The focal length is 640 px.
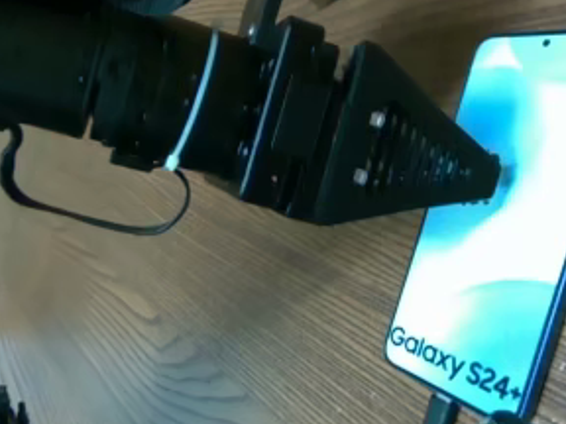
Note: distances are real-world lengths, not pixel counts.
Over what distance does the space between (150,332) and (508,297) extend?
31.6 centimetres

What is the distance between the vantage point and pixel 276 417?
35.8cm

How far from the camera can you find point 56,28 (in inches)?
8.24

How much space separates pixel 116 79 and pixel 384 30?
197 millimetres

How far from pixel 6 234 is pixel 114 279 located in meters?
0.389

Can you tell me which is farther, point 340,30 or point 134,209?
point 134,209

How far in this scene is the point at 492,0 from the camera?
30.9cm

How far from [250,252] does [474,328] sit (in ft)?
0.598

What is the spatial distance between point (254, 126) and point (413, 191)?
6.4cm

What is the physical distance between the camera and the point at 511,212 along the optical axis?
26.3cm

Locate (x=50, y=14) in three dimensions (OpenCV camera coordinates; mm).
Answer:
(-77, -66, 209)

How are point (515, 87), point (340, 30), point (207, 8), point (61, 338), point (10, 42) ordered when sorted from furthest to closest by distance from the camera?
point (61, 338), point (207, 8), point (340, 30), point (515, 87), point (10, 42)

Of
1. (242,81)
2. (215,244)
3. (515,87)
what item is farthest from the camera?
(215,244)

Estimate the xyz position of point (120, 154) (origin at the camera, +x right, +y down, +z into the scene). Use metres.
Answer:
(-0.060, -0.021, 0.234)

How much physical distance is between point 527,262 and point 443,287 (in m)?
0.041

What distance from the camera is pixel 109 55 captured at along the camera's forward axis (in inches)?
8.43

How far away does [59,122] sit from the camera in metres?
0.223

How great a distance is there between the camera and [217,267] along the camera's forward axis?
444mm

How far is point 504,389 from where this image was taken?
0.248 metres

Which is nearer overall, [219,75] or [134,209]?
[219,75]

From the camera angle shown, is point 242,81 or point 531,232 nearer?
point 242,81

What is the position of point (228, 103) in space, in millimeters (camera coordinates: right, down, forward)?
(-19, -39, 226)

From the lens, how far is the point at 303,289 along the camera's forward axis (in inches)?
14.38
